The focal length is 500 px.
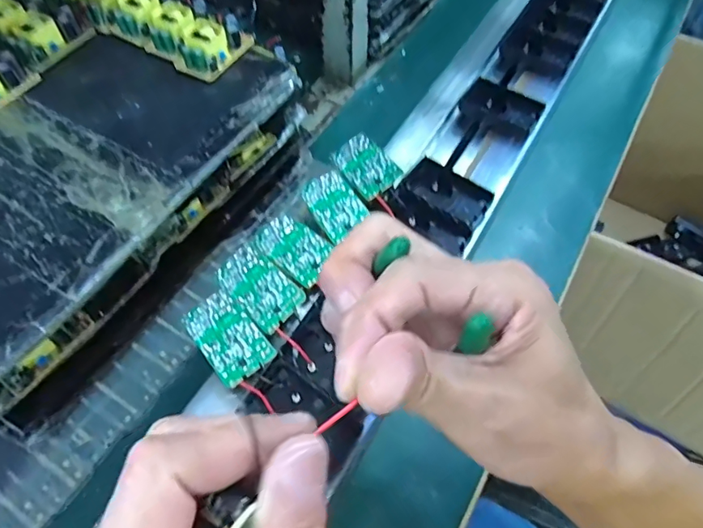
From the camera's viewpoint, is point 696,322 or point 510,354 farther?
point 696,322

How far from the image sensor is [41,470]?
1.193 ft

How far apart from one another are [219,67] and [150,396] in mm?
268

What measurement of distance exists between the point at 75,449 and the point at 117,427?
1.28 inches

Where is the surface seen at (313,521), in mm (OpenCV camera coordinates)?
(-11, 73, 141)

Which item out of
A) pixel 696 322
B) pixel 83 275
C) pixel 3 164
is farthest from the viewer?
pixel 696 322

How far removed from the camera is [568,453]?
0.179m

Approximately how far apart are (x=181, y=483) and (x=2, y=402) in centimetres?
26.6

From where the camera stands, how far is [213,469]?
0.463 feet

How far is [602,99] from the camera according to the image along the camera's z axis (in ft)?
1.976

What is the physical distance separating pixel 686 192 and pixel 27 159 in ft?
3.295

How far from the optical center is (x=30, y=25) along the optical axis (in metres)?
0.400

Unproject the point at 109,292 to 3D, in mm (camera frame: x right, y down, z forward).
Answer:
(-177, 21, 364)

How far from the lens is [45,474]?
1.187ft

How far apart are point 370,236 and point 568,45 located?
446 millimetres

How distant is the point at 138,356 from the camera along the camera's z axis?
405 mm

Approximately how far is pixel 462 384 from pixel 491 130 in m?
0.358

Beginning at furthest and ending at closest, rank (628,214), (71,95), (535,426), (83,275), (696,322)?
(628,214)
(696,322)
(71,95)
(83,275)
(535,426)

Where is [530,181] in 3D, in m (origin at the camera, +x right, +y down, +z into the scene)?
(0.182, -0.084, 0.509)

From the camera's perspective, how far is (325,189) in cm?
39.3

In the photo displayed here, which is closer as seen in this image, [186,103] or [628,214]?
[186,103]

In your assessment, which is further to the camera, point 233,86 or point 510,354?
point 233,86

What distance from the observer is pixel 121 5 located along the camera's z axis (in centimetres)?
42.0
